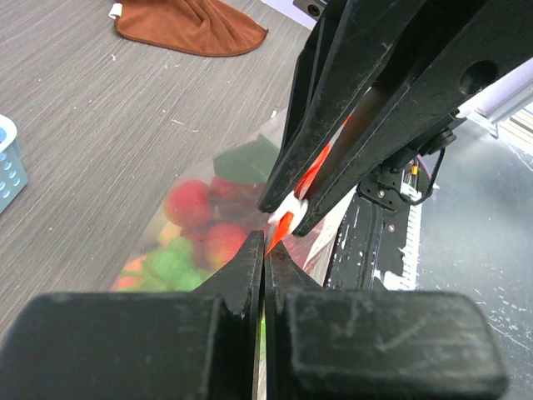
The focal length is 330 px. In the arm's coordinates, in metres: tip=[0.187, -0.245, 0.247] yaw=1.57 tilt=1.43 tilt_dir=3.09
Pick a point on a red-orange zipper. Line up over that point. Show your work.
Red-orange zipper: at (281, 222)
Where the gripper would land: (261, 238)
Gap right in the picture ≈ -0.003 m
Gap up in the picture ≈ -0.008 m, ignoring height (the point only appears above the landing spot because of the viewpoint)
Picture right, in the arm's axes = (cos(yaw), sin(yaw)) = (cos(1.57), sin(1.57)) = (0.001, 1.000)
Picture up, in the arm's axes = (-sin(yaw), cos(yaw)) = (-1.000, 0.001)
Move = gap right * picture right + gap up * picture up = -0.003 * (0.001, 1.000) + (-0.008) * (-1.000, 0.001) = (0.008, -0.003) m
New position = tip + move = (0.187, -0.245) + (0.008, -0.003) = (0.195, -0.248) m
Length of the move = sqrt(0.008^2 + (-0.003)^2) = 0.009 m
Lined up before moving (within 0.02 m)? 0.009 < 0.02, so yes
